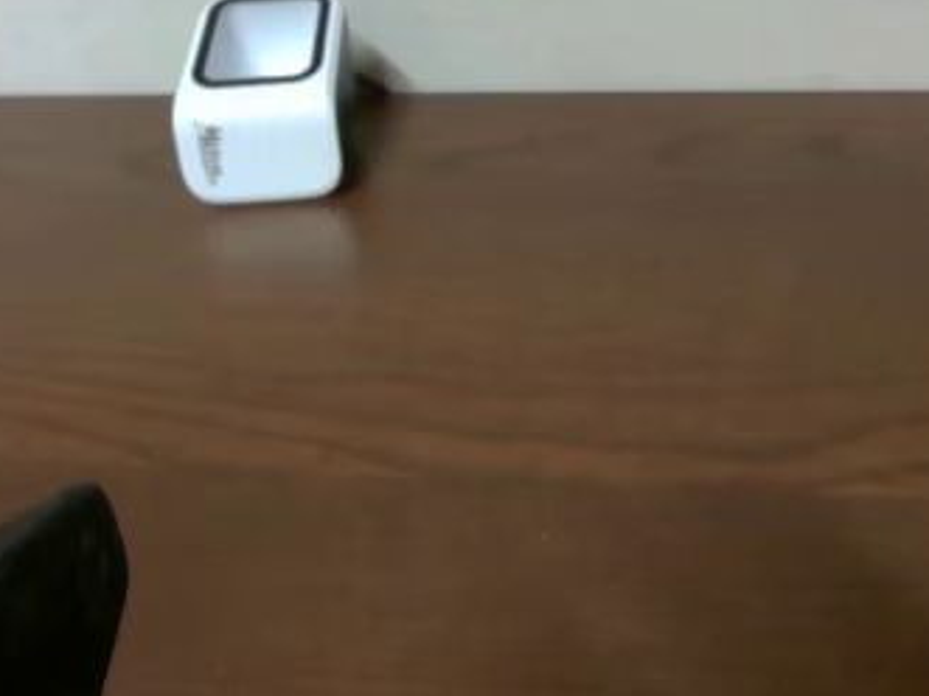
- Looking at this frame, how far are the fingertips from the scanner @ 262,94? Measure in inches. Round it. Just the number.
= 17
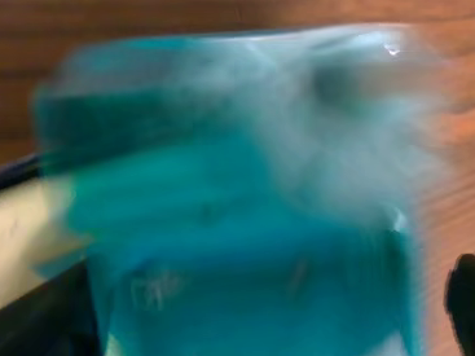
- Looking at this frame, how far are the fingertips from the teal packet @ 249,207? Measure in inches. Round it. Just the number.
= 2
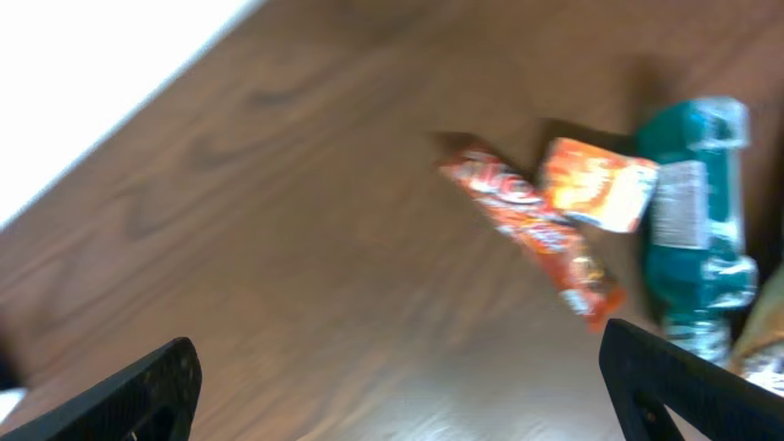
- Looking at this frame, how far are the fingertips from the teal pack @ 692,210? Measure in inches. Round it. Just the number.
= 10
